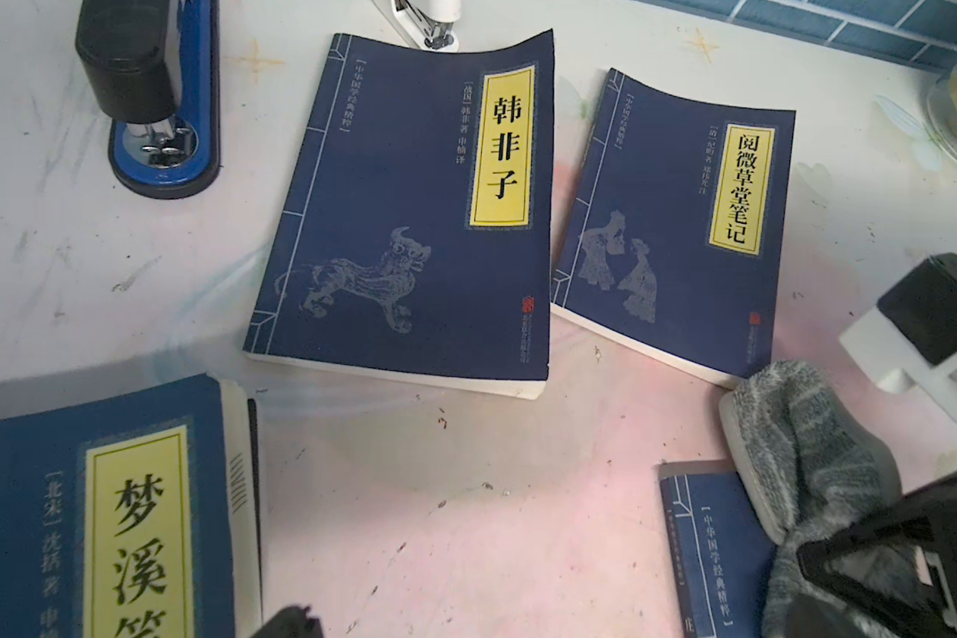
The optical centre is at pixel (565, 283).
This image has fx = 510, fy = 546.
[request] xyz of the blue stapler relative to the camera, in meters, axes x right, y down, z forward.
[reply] (-0.152, -0.098, 0.191)
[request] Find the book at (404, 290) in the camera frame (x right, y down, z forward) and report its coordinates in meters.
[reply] (-0.069, -0.012, 0.238)
